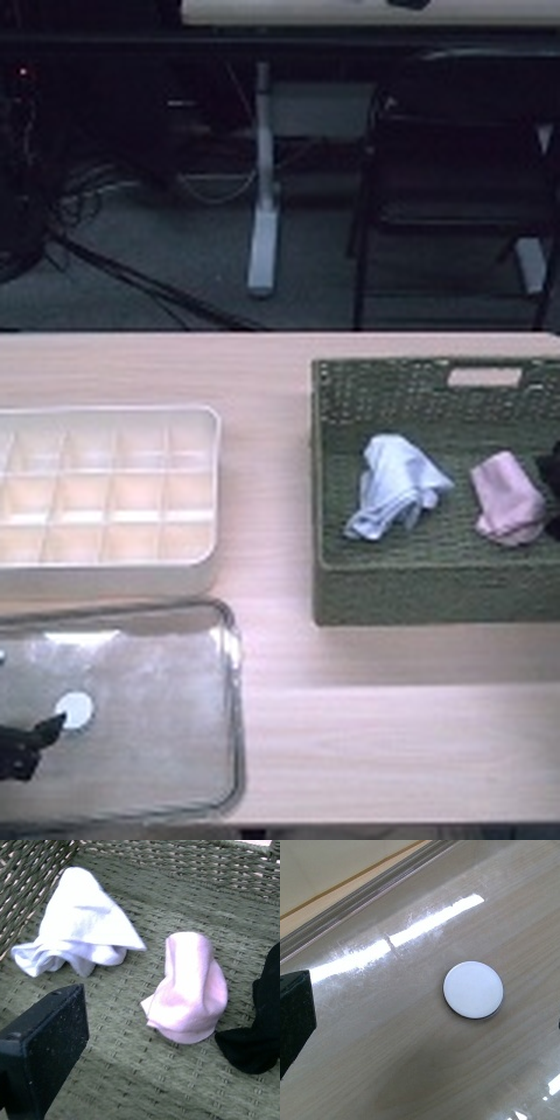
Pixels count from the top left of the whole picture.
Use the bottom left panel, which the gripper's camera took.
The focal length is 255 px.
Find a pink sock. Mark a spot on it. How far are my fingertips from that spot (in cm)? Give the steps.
Where the fingertips would meet: pixel (194, 994), depth ≈ 11.2 cm
Pink sock: pixel (188, 990), depth ≈ 19.0 cm
Forward = object depth - fingertip depth = 19.0 - 11.2 = 7.8 cm
Right of the fingertips ≈ 0.2 cm
Down from the fingertips ≈ 0.1 cm
Straight-line distance = sqrt(forward^2 + right^2 + down^2) = sqrt(7.8^2 + 0.2^2 + 0.1^2) = 7.8 cm
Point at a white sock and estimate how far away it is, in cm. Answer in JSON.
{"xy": [79, 924], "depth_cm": 22.0}
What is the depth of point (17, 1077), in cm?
6.0
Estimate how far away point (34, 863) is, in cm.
26.8
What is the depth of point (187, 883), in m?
0.287
